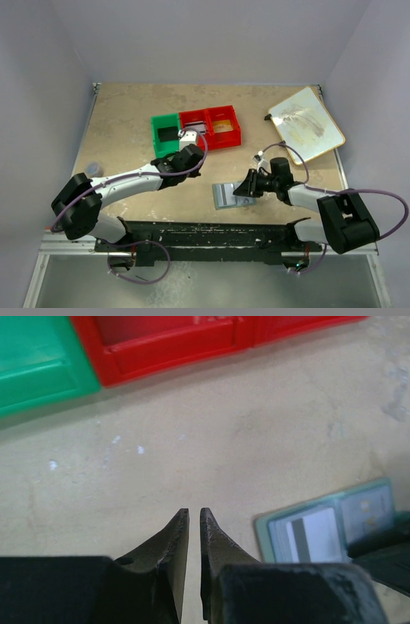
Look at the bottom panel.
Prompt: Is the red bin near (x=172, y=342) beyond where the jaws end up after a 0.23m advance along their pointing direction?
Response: No.

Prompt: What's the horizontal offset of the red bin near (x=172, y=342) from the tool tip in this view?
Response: 0.016m to the left to line up with the red bin near (x=172, y=342).

